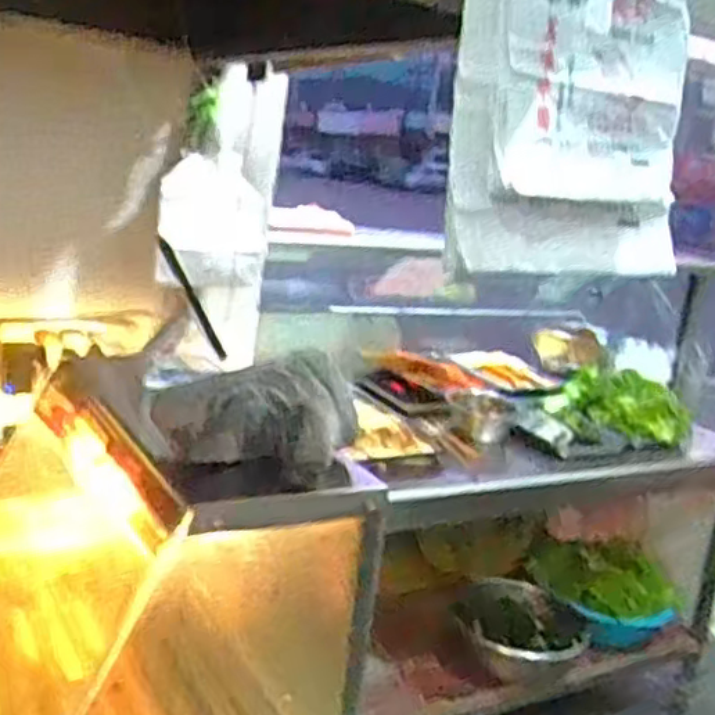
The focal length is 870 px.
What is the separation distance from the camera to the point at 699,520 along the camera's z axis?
273.8 cm

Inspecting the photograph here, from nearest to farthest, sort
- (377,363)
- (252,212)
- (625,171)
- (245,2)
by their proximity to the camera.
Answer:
(625,171) → (245,2) → (252,212) → (377,363)

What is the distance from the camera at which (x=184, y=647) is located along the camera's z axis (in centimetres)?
106.2

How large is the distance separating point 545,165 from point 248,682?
0.68 m

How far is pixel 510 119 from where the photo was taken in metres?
0.65

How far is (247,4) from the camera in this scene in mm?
1421

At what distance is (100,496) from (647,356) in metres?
2.03

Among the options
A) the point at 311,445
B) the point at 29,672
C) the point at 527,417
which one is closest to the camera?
the point at 311,445

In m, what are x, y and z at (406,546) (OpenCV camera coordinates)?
(0.159, 0.606, 2.853)

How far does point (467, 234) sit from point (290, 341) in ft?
6.59

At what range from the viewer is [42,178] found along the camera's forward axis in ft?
5.03

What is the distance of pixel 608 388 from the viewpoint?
2.54 metres

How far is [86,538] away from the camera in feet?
3.95

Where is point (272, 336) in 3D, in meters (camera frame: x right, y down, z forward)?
(-0.258, -0.066, 2.644)

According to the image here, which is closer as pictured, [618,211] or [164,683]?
[618,211]

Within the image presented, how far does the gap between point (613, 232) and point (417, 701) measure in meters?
1.71

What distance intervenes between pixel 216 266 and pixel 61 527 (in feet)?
1.81

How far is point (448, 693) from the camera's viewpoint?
2227 millimetres

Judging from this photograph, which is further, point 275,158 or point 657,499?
point 657,499

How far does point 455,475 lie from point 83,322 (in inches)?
42.19

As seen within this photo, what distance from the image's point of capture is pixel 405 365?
8.854 feet

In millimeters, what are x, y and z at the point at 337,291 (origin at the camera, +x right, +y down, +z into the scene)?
(-61, -199, 2626)

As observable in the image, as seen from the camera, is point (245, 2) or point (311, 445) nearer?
point (311, 445)
